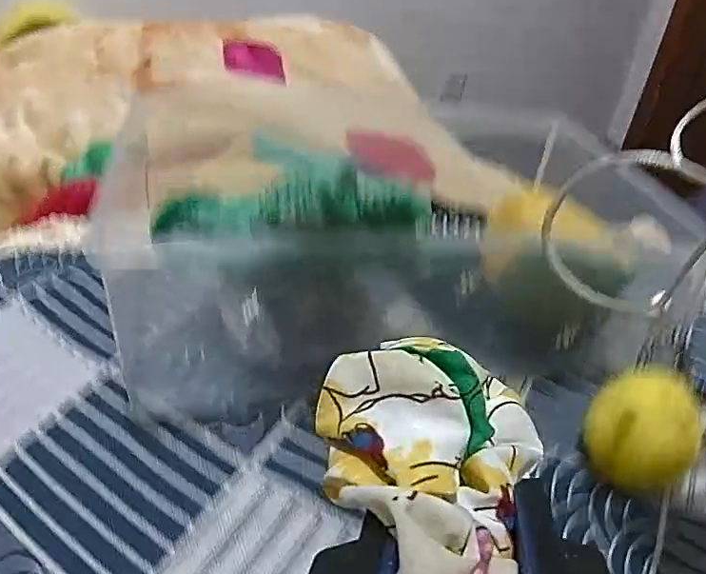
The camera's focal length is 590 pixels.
Q1. Compute the depth of the spot at x=540, y=104 in camera coordinates. Use inches.
A1. 80.5

Q2. At which pixel can you see the blue patterned cloth, and how far away, in inches? (Use "absent" if it's out of view.)
A2. x=14, y=499, 6.5 inches

Q3. Please tell me the depth of the spot at x=93, y=506 as seen from the camera. Use inches.
A3. 6.7

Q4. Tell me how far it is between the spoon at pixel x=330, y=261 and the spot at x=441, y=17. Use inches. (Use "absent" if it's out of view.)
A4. absent

Q5. Point to a yellow ball, then give the depth in inches. (Use "absent" if it's out of view.)
A5. x=642, y=432, 7.3 inches

